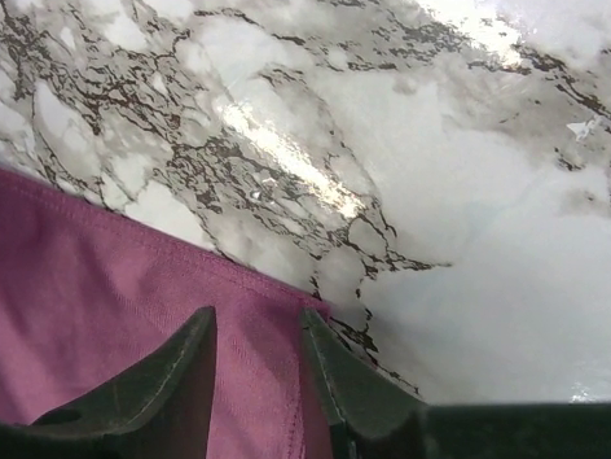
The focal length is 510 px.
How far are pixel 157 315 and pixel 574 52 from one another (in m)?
0.148

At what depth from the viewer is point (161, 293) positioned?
0.584 ft

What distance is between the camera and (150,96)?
0.162 metres

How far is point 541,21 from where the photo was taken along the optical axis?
0.370 feet

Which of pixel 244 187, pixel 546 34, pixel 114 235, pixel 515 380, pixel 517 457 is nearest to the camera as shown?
pixel 517 457

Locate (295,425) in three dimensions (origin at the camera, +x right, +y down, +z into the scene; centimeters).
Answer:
(-0.3, 6.5, 16.7)

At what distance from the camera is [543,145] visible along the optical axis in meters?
0.118

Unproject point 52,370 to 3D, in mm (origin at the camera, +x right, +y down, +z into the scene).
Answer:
(-115, 64, 221)

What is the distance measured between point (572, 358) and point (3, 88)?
21.3 cm

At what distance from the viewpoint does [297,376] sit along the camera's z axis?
161 millimetres

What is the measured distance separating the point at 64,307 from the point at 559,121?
19.0 centimetres

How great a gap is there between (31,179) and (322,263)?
0.415ft

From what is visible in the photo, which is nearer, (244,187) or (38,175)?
(244,187)

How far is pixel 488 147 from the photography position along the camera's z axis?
4.85 inches

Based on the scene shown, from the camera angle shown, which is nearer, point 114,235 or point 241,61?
point 241,61

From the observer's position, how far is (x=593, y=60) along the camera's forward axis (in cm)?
11.0

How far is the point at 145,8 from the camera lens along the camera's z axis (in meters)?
0.155

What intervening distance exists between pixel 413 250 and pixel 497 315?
0.088ft

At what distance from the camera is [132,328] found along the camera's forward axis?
7.48 inches

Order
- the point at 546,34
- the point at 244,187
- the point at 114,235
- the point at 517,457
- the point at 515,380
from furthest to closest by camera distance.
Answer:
the point at 114,235, the point at 244,187, the point at 515,380, the point at 546,34, the point at 517,457

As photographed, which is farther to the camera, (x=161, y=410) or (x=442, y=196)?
(x=442, y=196)

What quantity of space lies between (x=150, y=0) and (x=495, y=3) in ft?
0.321

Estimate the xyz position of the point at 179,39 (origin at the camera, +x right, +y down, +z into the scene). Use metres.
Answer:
(-0.038, -0.057, 0.152)
